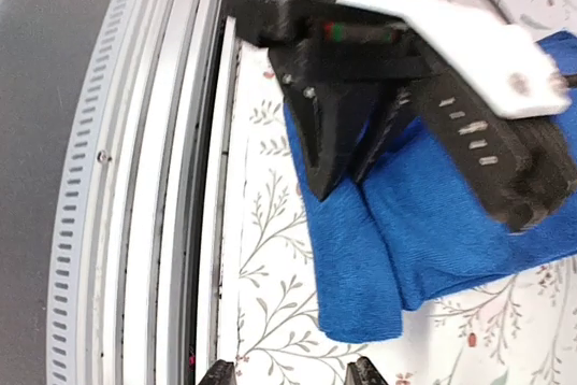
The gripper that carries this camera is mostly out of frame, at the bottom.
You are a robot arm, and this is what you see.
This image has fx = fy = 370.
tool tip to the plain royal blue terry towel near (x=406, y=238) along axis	84 mm
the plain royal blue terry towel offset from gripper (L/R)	59 mm right
